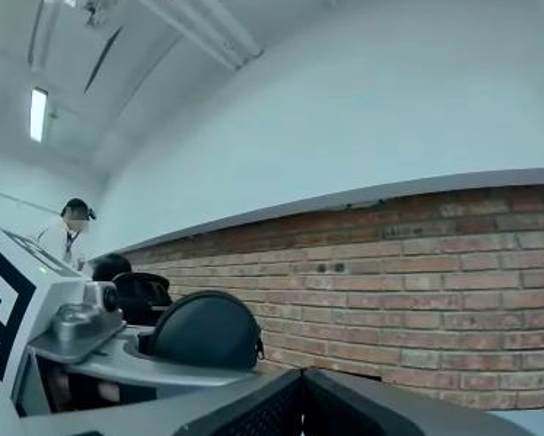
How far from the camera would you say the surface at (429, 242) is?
Around 0.59 m.

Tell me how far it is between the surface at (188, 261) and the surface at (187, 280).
Around 0.12 m.

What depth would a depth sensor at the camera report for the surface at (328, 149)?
Around 0.82 m.

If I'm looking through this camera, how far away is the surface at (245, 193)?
Around 1.02 m.

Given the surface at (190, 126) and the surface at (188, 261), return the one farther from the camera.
The surface at (190, 126).

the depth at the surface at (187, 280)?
Around 1.34 m.

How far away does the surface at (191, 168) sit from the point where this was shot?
Around 1.49 m.

